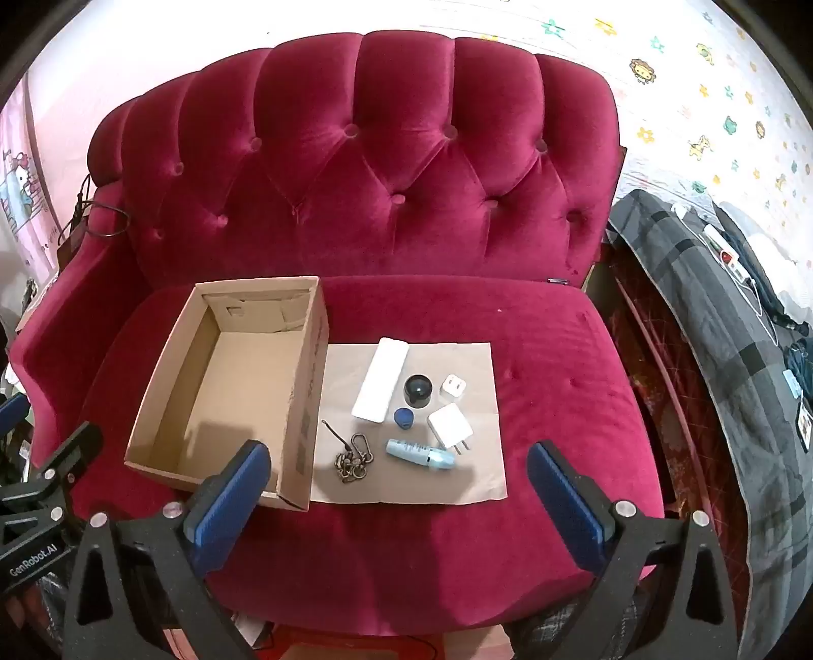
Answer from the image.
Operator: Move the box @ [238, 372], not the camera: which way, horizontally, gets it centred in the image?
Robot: right
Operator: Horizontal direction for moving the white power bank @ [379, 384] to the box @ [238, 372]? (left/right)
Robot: left
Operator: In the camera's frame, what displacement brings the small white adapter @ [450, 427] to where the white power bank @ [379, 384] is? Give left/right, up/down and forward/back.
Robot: left 9.4 cm, up 5.3 cm, forward 4.0 cm
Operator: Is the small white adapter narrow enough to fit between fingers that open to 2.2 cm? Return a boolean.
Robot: false
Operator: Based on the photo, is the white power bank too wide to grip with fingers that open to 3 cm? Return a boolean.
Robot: true
